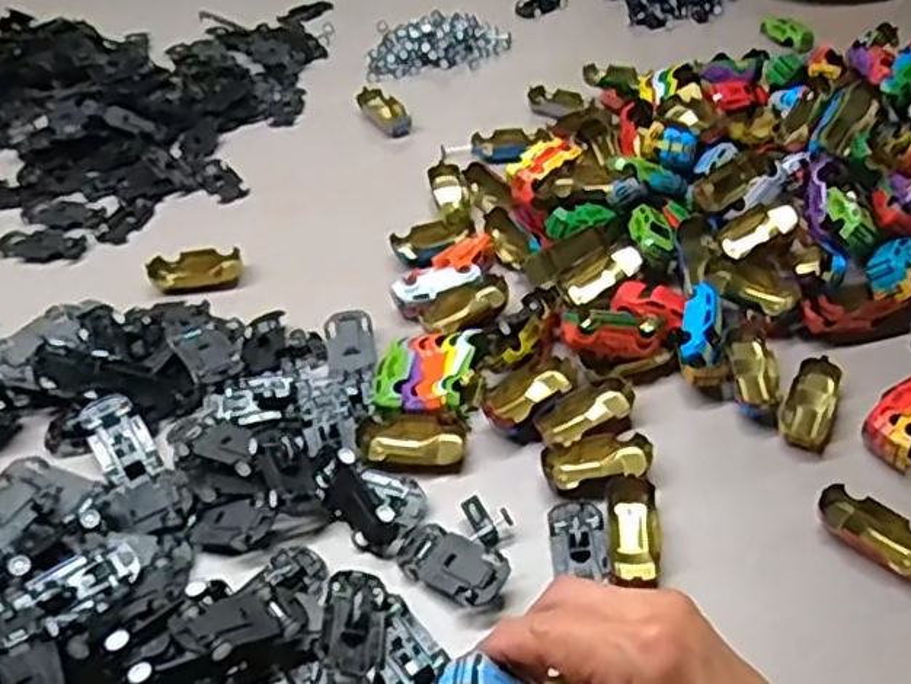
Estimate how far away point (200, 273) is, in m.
0.62
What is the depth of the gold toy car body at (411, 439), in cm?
51.4
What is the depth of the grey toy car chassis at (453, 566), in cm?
45.7
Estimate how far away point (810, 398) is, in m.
0.53
